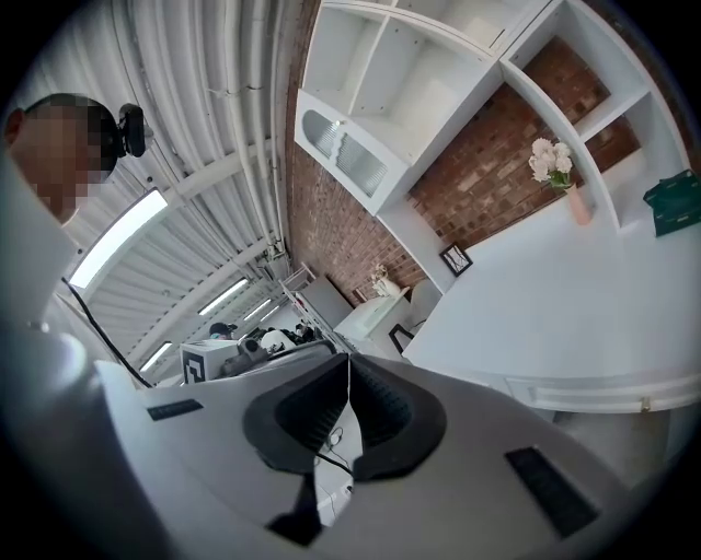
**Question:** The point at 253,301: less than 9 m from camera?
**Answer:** yes

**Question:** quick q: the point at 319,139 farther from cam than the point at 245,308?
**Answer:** no

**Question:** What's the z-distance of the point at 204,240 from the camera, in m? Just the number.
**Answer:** 1.91

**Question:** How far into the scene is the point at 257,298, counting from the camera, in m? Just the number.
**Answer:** 4.16

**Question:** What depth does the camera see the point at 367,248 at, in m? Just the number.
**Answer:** 1.52

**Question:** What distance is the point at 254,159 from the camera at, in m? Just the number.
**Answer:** 1.35

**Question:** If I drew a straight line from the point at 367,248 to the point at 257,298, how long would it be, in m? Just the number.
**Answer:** 3.86

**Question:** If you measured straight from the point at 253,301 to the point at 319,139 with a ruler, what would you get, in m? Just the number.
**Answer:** 4.49

